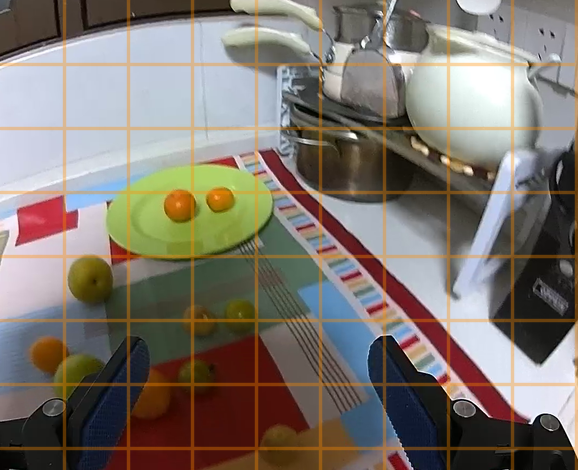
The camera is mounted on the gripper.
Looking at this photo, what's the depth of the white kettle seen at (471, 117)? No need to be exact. 26 cm
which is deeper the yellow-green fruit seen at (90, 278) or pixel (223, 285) pixel (223, 285)
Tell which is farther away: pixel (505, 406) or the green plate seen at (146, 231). the green plate seen at (146, 231)
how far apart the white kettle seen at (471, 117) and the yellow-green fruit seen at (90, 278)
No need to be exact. 38 cm
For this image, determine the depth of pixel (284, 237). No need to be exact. 40 cm
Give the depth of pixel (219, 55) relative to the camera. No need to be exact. 46 cm
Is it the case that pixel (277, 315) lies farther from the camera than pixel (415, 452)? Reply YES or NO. YES
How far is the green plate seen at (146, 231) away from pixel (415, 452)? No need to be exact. 39 cm
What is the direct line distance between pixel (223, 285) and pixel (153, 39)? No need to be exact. 37 cm
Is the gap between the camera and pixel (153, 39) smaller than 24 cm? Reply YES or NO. NO
